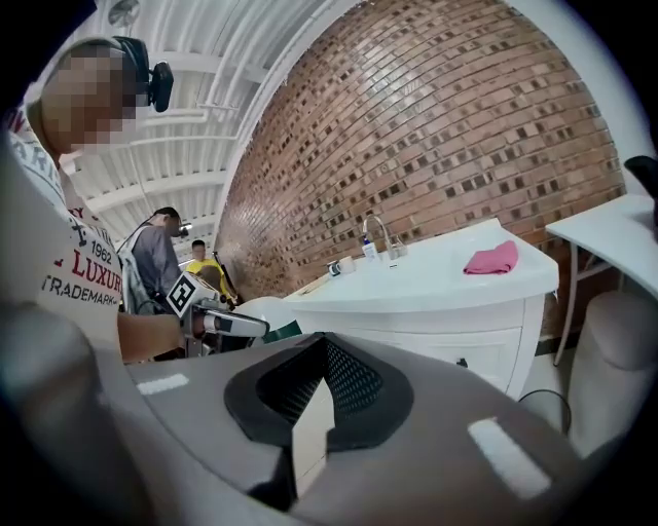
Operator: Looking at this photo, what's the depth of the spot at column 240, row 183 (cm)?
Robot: roughly 200.7 centimeters
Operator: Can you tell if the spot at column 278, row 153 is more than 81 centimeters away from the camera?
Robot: yes
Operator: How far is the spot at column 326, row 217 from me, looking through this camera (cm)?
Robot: roughly 114.4 centimeters
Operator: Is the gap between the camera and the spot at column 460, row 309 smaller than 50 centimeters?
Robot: yes
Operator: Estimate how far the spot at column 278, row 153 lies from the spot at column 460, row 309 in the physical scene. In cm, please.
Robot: roughly 169.8 centimeters
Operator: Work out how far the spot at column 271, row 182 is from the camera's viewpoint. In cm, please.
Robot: roughly 148.0 centimeters
